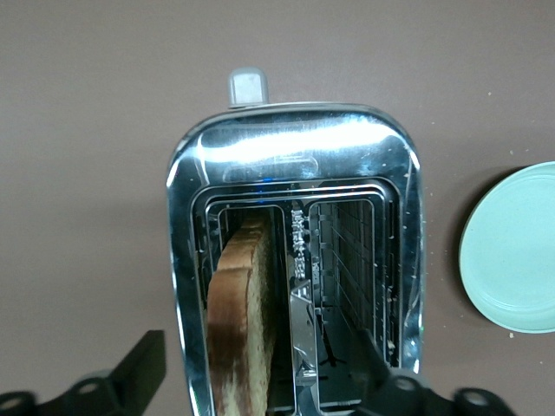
Counting pixel columns from the left edge, does the mint-green plate @ (x=507, y=244) come before the middle column?
no
Tapping the mint-green plate @ (x=507, y=244) on its right edge sends it which way, away from the centre or toward the centre of the image?
toward the centre
